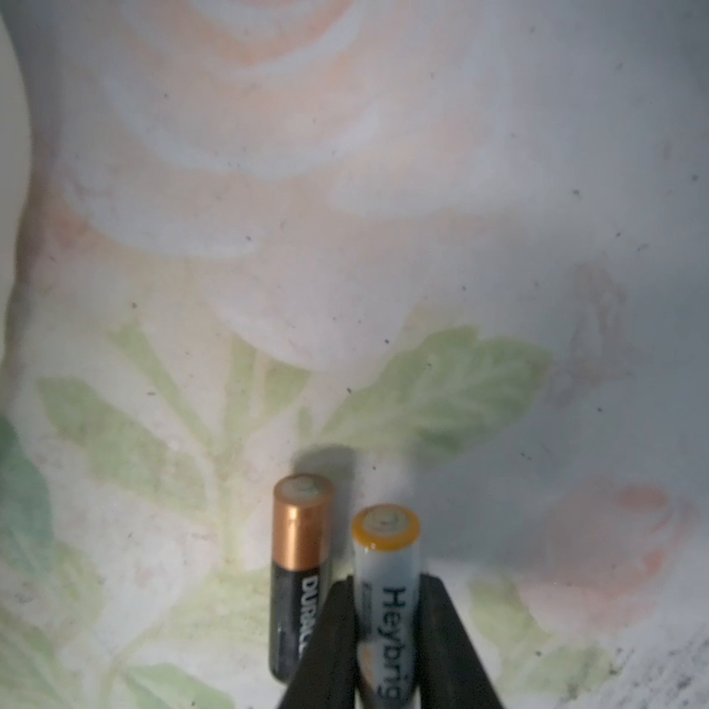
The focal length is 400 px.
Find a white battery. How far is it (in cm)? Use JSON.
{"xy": [385, 525], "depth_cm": 8.2}
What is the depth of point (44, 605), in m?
0.108
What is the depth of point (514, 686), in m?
0.117
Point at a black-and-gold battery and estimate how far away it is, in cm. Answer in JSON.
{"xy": [302, 493], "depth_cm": 9.1}
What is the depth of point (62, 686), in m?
0.115
